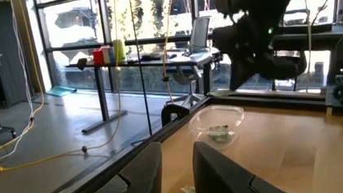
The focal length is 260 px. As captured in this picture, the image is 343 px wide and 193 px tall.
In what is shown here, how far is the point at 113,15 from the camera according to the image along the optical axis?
3556 mm

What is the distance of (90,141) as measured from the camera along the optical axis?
2539mm

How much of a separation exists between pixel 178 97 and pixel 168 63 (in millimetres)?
1102

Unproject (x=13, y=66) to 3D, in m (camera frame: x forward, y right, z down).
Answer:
(3.632, -2.307, -0.449)

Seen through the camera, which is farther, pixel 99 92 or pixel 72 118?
pixel 72 118

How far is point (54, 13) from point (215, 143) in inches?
170.46

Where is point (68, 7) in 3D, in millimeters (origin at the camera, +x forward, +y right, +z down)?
(3991, -1613, -1381)

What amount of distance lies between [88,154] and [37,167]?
0.437 meters

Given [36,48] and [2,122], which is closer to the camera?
[2,122]

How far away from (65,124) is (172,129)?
9.041 feet

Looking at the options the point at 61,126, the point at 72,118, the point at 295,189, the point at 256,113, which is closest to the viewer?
the point at 295,189

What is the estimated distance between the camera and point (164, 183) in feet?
1.412

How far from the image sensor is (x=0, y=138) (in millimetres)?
2604

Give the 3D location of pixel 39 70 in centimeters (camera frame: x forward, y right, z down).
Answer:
(426.1, -225.1, -45.0)

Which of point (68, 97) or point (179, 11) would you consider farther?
point (68, 97)

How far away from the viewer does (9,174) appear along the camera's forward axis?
2008mm

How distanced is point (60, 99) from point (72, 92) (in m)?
0.271

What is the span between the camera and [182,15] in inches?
129.25

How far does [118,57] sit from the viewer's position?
7.578 feet

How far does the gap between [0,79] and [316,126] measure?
393.1cm

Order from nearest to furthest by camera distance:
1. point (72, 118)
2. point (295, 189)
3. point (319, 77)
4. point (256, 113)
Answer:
point (295, 189), point (256, 113), point (319, 77), point (72, 118)

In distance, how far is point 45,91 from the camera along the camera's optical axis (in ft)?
14.406

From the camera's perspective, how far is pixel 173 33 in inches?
133.27
